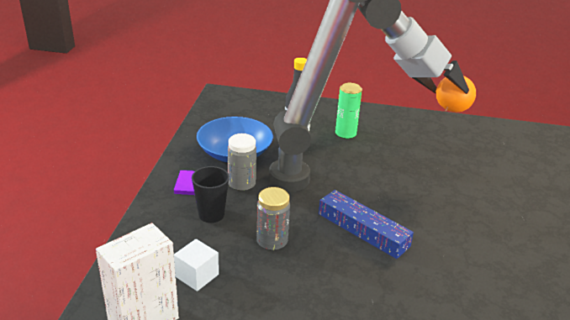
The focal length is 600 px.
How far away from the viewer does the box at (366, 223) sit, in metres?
1.18 m

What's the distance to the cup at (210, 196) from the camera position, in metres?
1.18 m

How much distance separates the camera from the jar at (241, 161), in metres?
1.27 m

